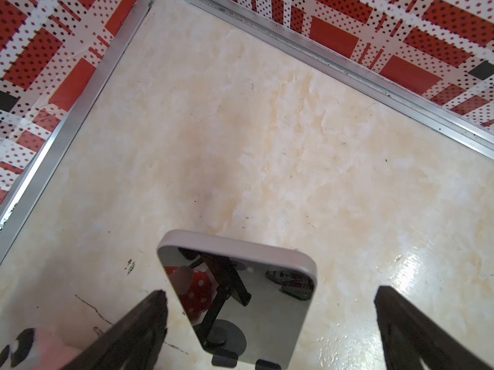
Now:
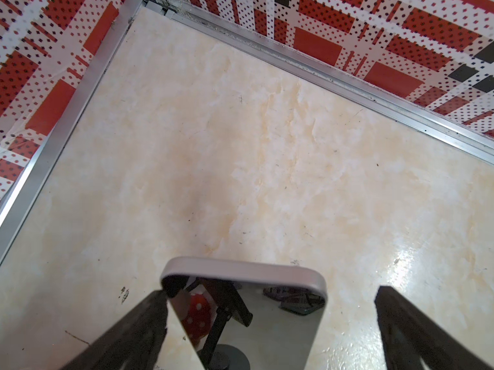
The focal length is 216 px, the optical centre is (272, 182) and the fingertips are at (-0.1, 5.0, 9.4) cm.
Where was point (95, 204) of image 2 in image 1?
[108, 179]
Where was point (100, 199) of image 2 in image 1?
[113, 174]
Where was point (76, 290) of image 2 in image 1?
[87, 258]
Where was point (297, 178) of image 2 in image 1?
[303, 168]
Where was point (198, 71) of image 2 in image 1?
[212, 56]
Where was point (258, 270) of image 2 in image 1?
[252, 249]
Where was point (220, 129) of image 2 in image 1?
[230, 114]
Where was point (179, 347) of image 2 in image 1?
[177, 321]
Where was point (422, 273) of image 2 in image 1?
[424, 273]
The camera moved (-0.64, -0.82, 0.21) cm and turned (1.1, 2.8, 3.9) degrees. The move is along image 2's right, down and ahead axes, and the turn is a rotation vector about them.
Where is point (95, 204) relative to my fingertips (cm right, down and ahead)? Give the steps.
In image 1: (108, 179)
Lens distortion: small
Without the rotation = (108, 179) rotated by (-1.1, -2.8, -3.9) degrees = (91, 195)
Shift in y = 195 - 204 = -9 px, too small to triangulate
Depth by eye ≈ 24.8 cm
Right of the camera = (x - centre x) * depth / focal length = (95 - 272) * 24.8 / 216 = -20.3 cm
Down from the camera = (y - centre y) * depth / focal length = (204 - 182) * 24.8 / 216 = 2.5 cm
Offset = (right, down, depth) - fingertips = (-20.3, 2.5, 24.8) - (-0.1, 5.0, 9.4) = (-20.2, -2.5, 15.4) cm
Would closing now pinch that exact spot? no
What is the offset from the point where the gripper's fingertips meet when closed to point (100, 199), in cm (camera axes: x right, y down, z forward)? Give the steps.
In image 1: (113, 174)
Lens distortion: small
Without the rotation = (113, 174) rotated by (-1.1, -2.8, -3.9) degrees = (96, 190)
Shift in y = 190 - 199 = -9 px, too small to triangulate
Depth by eye ≈ 24.8 cm
Right of the camera ≈ -19.8 cm
Down from the camera ≈ 1.8 cm
Offset = (right, down, depth) - fingertips = (-19.8, 1.8, 24.8) - (-0.1, 5.0, 9.4) = (-19.7, -3.2, 15.4) cm
Would closing now pinch that exact spot? no
